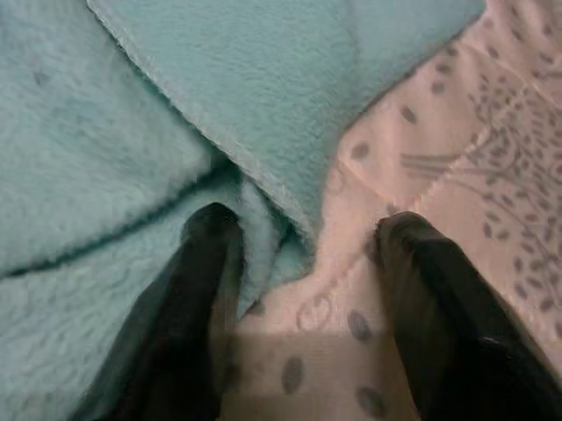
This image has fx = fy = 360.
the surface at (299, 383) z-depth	8.2 centimeters
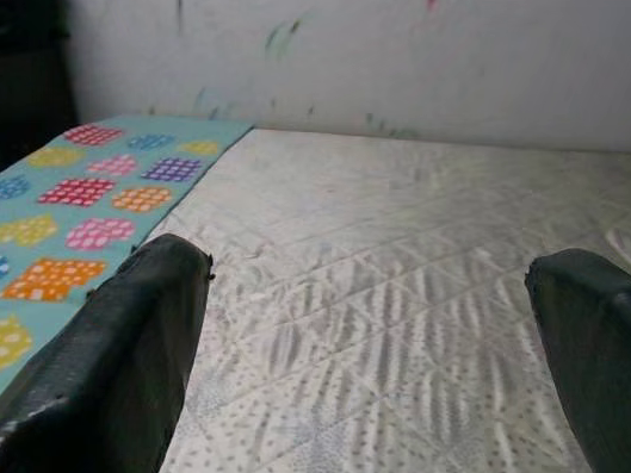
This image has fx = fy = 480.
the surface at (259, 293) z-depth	76.0 centimeters
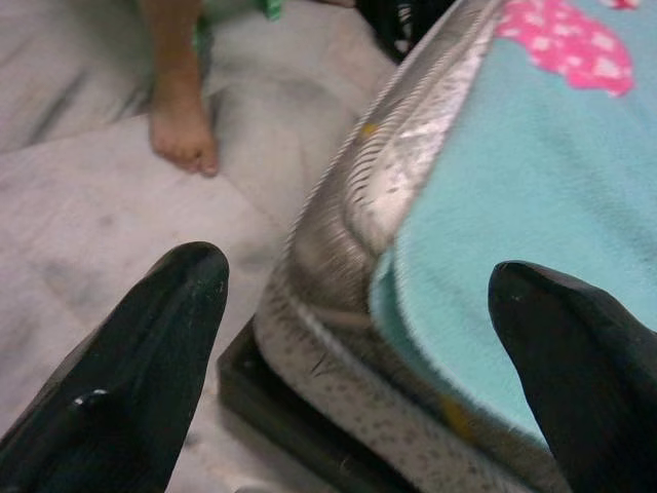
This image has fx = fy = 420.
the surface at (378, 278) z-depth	17.3 centimeters
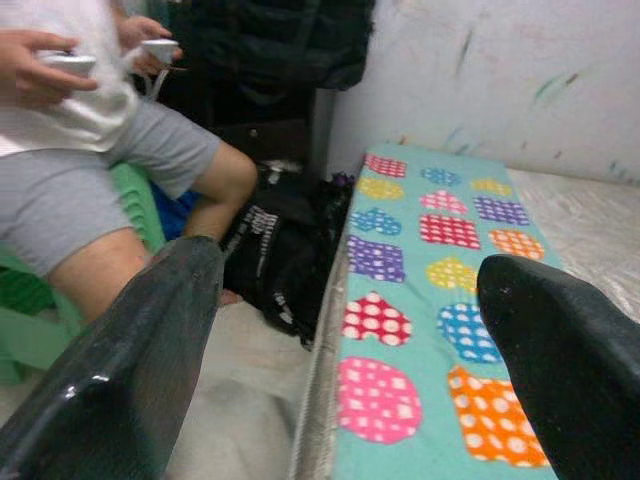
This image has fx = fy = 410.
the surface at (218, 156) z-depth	93.6 centimeters
